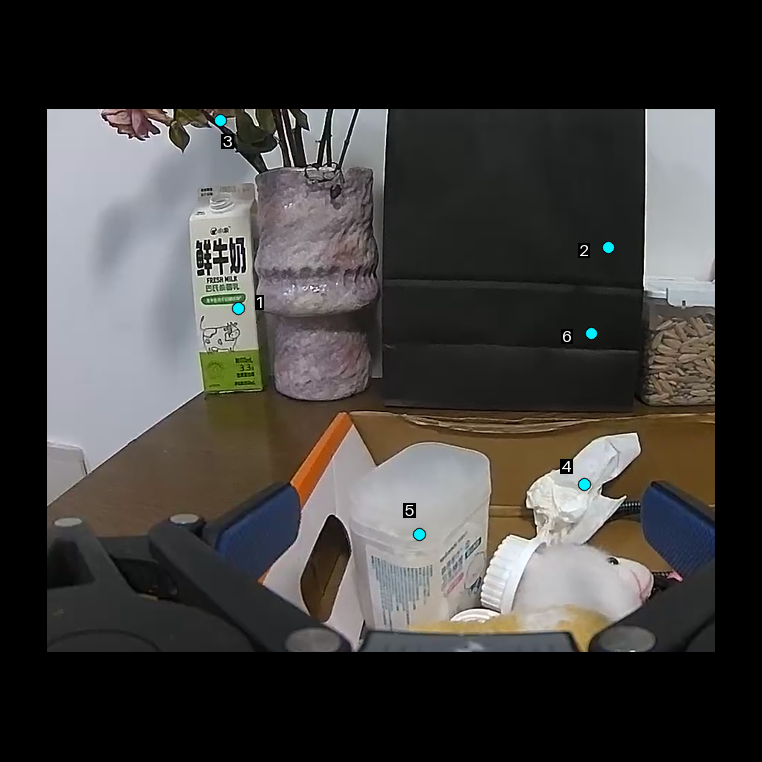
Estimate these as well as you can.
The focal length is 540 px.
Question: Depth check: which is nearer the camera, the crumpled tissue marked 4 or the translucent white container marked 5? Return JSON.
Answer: {"estimate": "translucent white container"}

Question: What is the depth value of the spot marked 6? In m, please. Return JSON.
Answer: {"estimate_m": 0.483}

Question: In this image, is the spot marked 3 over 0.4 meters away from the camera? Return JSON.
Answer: {"estimate": true}

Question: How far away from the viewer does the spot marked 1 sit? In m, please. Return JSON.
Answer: {"estimate_m": 0.578}

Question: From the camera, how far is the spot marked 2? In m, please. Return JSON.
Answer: {"estimate_m": 0.457}

